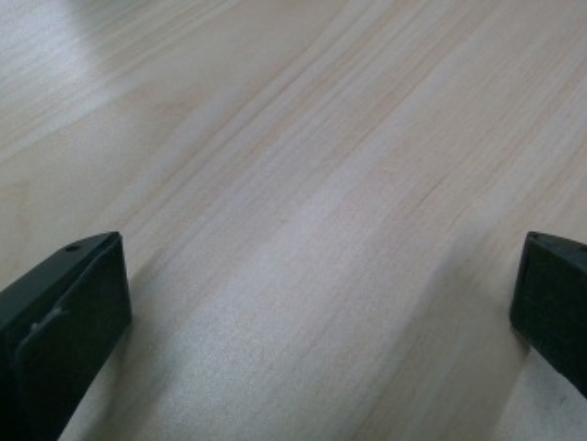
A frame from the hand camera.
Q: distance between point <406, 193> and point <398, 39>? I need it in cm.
6.4 centimetres.

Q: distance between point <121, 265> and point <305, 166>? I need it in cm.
5.9 centimetres.

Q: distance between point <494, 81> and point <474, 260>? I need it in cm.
6.7 centimetres.

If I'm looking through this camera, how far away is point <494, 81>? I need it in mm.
135 millimetres.

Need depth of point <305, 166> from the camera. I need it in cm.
11.8 centimetres.

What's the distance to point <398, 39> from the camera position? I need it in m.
0.143 metres.

